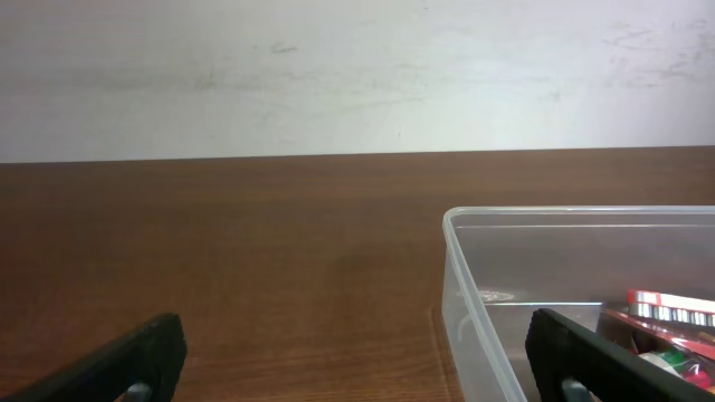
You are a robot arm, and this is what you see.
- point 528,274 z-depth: 31.0 cm
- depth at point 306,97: 58.1 cm
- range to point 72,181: 54.0 cm
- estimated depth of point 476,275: 30.7 cm
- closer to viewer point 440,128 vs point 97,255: point 97,255
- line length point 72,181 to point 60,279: 25.3 cm
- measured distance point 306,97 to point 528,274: 42.3 cm
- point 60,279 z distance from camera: 35.6 cm
